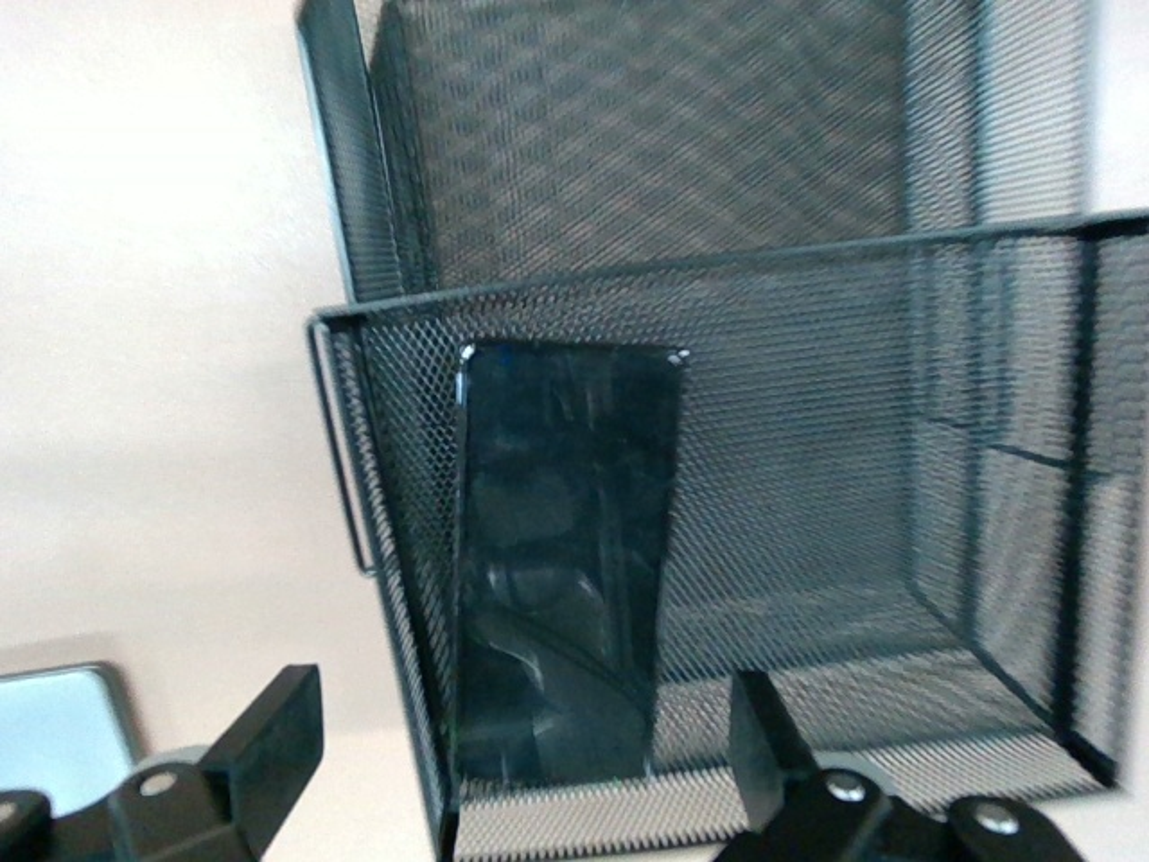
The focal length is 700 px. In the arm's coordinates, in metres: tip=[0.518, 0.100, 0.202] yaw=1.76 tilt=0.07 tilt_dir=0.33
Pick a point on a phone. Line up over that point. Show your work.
Phone: pixel (568, 426)
Spot straight below the gripper: (543, 554)
Gap right in the image ≈ 0.010 m
Gap up in the image ≈ 0.047 m
Image right, in the arm's axes = (cos(yaw), sin(yaw)) = (cos(1.76), sin(1.76)) = (-0.188, 0.982)
Image up, in the arm's axes = (-sin(yaw), cos(yaw)) = (-0.982, -0.188)
Move = gap right · image right + gap up · image up = 0.010 · (-0.188, 0.982) + 0.047 · (-0.982, -0.188) = (-0.048, 0.001) m
Target = tip + move = (0.518, 0.100) + (-0.048, 0.001) = (0.470, 0.101) m
Distance to move = √((-0.048)² + 0.001²) = 0.048 m
Lined up before the move (within 0.02 m)? 0.048 ≥ 0.02, so no
